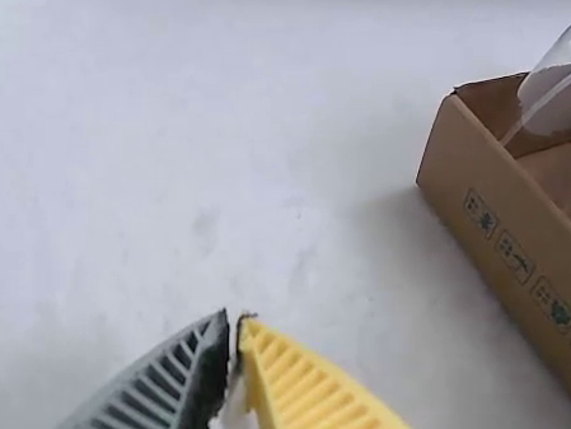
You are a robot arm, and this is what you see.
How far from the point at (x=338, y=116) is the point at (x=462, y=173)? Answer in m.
Around 0.092 m, point to point.
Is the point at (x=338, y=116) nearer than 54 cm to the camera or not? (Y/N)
Y.
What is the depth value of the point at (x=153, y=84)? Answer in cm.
About 31.9 cm.
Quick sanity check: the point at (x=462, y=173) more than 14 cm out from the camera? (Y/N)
Y.
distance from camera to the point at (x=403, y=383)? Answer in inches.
8.6 in or so.
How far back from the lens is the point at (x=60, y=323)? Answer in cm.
I'd say 22.0 cm.
